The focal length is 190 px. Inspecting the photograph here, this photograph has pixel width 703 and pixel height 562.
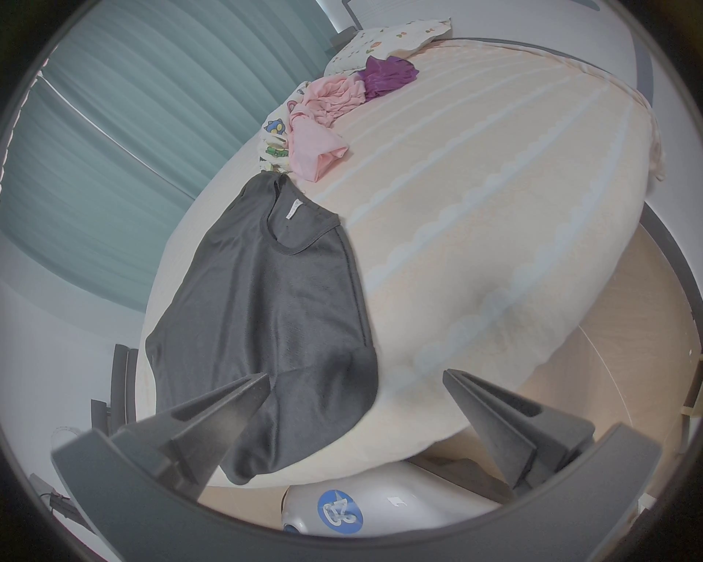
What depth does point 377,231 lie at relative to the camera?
175 millimetres

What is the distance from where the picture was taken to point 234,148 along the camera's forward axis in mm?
1115

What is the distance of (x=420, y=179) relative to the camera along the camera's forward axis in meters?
0.17

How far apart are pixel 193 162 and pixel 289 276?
1.66 meters

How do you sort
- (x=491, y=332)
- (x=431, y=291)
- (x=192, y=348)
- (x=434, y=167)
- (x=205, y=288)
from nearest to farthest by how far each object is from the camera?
(x=491, y=332) < (x=431, y=291) < (x=434, y=167) < (x=192, y=348) < (x=205, y=288)

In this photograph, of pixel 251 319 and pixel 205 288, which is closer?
pixel 251 319

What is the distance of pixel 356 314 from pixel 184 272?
0.58 meters

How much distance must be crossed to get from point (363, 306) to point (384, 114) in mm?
348

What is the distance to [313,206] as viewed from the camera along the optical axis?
0.23 meters

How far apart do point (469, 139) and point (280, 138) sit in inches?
11.95

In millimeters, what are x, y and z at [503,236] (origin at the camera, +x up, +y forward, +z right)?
(35, 118, 116)

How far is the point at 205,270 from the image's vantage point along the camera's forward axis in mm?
323

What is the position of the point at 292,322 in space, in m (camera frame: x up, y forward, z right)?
(-0.039, 0.170, -0.055)

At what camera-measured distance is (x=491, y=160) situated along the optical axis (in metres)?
0.14

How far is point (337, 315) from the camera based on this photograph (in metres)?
0.15

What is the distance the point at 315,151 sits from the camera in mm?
235

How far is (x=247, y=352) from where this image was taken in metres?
0.18

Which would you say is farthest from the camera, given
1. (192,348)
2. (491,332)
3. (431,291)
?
(192,348)

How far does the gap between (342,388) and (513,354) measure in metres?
0.12

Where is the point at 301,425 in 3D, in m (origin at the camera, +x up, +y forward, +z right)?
(-0.113, 0.123, -0.039)

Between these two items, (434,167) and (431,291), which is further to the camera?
(434,167)

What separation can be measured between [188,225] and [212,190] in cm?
20.2

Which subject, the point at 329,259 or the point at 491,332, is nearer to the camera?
the point at 491,332
